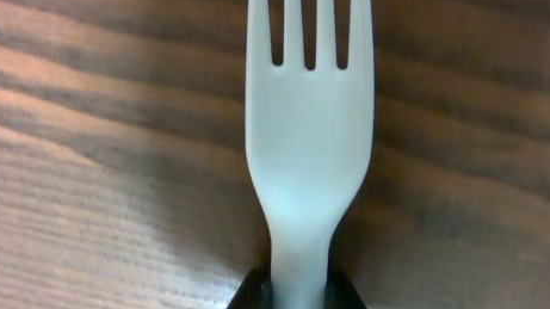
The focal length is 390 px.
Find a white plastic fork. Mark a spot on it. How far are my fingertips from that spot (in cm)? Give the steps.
Where the fingertips would meet: at (288, 290), depth ~ 9.5 cm
White plastic fork: at (309, 106), depth ~ 8.0 cm
Forward = object depth - fingertip depth = 8.0 - 9.5 = -1.5 cm
Right of the fingertips ~ 0.4 cm
Down from the fingertips ~ -4.3 cm
Straight-line distance = sqrt(forward**2 + right**2 + down**2) = sqrt((-1.5)**2 + 0.4**2 + (-4.3)**2) = 4.6 cm
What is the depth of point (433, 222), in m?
0.089
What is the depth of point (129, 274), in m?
0.101
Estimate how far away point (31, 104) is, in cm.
8.7
